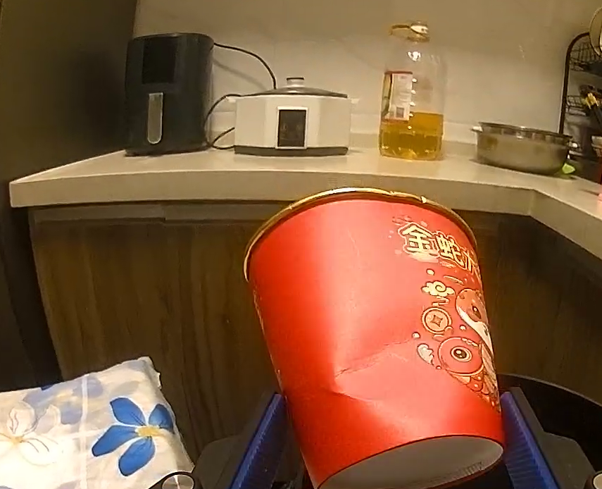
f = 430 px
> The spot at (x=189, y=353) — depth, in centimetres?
80.8cm
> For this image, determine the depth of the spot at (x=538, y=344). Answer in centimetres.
64.1cm
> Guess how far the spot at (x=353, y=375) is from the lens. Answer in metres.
0.098m
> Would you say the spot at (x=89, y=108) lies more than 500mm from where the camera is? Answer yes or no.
yes
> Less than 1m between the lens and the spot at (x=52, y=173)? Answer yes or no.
yes
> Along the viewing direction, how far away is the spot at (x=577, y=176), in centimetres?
103.4cm
